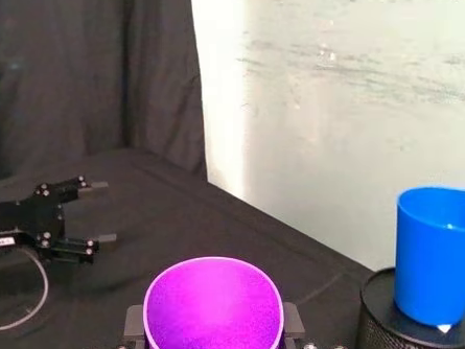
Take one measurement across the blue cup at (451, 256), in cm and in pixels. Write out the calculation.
Actual size ≈ 9.3 cm
Edges: (450, 324), (454, 189)
Apparent size = √((454 − 450)² + (324 − 189)²) = 135 px
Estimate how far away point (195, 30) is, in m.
0.931
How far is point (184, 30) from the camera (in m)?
0.913
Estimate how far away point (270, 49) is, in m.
0.913
